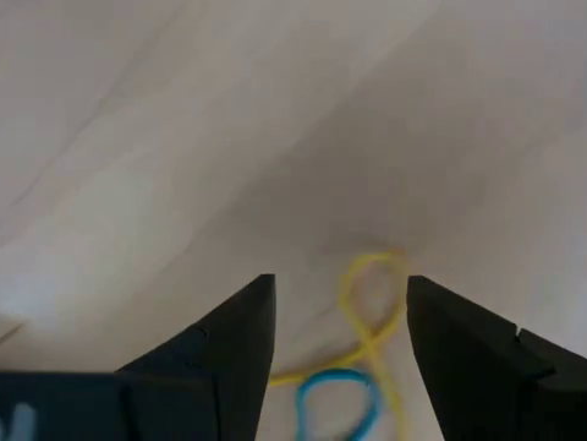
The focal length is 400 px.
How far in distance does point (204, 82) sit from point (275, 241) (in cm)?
5.1

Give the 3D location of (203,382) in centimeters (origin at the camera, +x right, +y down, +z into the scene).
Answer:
(-1.2, 2.2, 5.4)

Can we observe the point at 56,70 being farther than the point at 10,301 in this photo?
No

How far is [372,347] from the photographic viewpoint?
0.136m

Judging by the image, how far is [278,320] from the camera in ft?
0.438

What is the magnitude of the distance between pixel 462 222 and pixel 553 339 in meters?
0.055

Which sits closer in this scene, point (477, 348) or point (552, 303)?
point (477, 348)

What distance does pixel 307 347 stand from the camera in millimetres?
137

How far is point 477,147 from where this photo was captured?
0.115 metres

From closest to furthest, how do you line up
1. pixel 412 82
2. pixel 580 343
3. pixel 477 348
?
pixel 477 348
pixel 412 82
pixel 580 343

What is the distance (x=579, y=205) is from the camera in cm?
11.9

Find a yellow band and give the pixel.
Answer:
[369, 305]

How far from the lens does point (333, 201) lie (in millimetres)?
121

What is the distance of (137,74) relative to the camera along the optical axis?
0.111 metres

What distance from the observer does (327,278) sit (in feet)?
0.422

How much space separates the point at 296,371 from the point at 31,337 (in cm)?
9.5

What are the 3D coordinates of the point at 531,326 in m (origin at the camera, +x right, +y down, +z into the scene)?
(0.080, 0.036, 0.132)

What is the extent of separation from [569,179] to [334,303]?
0.263 ft
